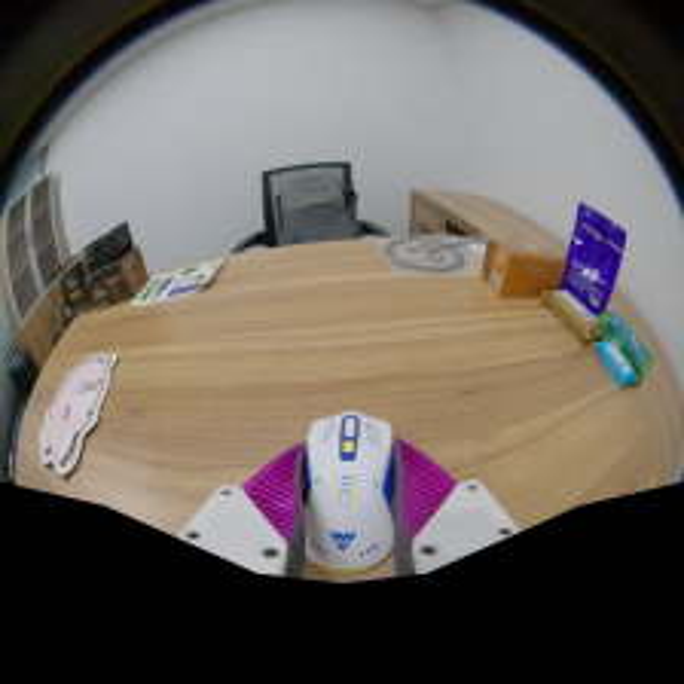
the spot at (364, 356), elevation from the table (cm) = 0.0
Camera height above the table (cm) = 19.8
